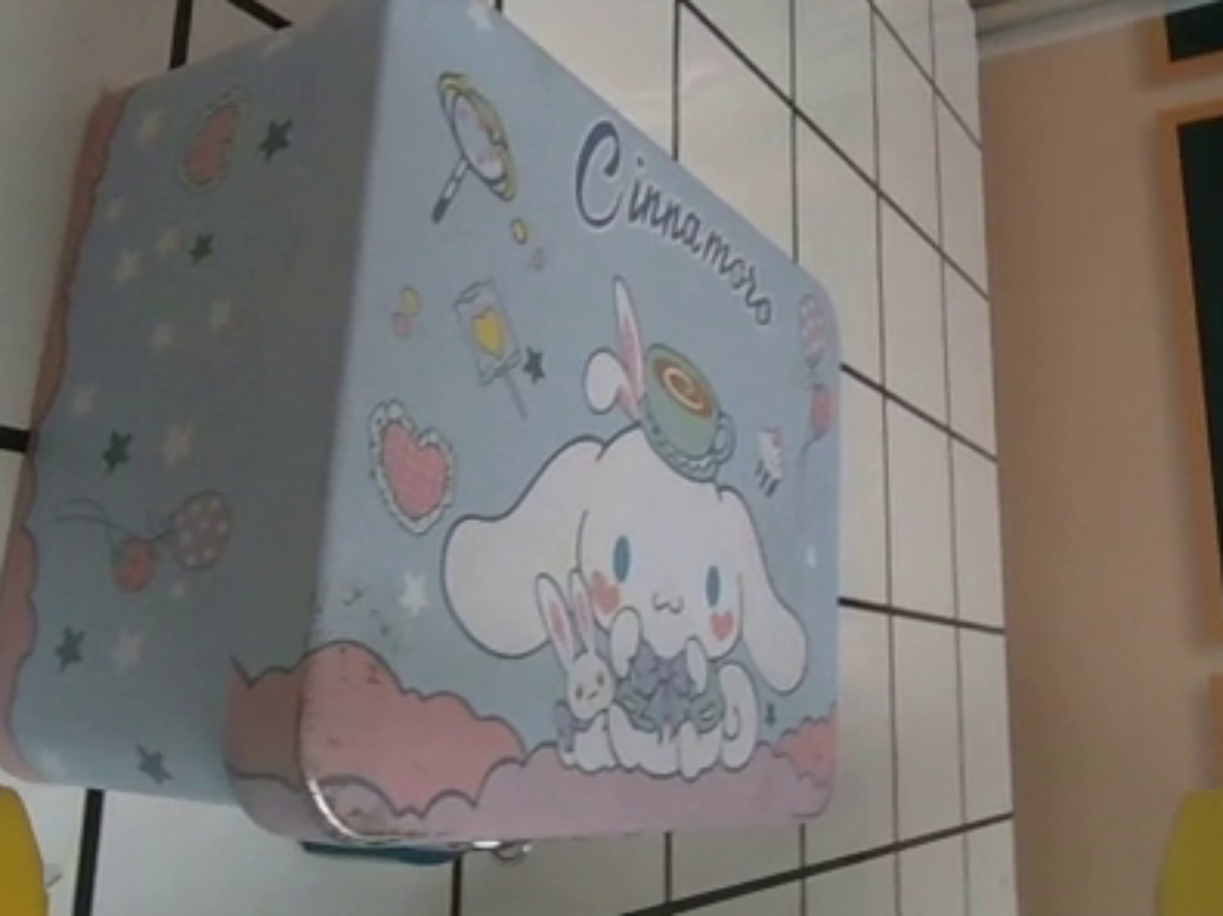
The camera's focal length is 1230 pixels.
Tell me how far into the scene the tin sits, measured from the camera.
17.6 centimetres
Do you know how wide the tin is?
12.8 centimetres
